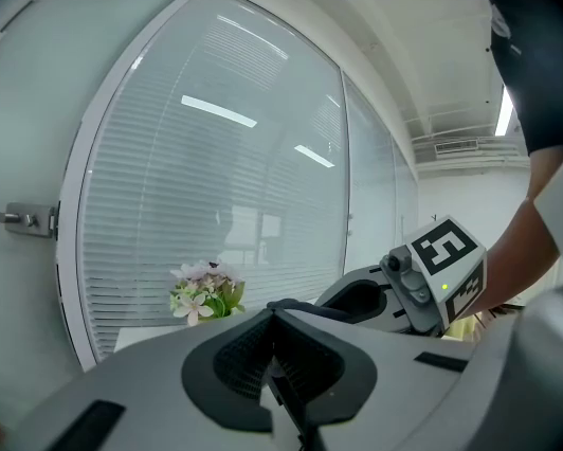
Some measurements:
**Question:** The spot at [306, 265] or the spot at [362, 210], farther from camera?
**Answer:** the spot at [362, 210]

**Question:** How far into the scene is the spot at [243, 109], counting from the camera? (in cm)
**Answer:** roughly 48.9 cm

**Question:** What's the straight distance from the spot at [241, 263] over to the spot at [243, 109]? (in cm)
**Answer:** roughly 53.6 cm

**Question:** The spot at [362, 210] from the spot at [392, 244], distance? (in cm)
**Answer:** roughly 78.1 cm

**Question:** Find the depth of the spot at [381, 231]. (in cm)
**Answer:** roughly 122.4 cm

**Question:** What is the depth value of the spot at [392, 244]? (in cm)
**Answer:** roughly 142.9 cm

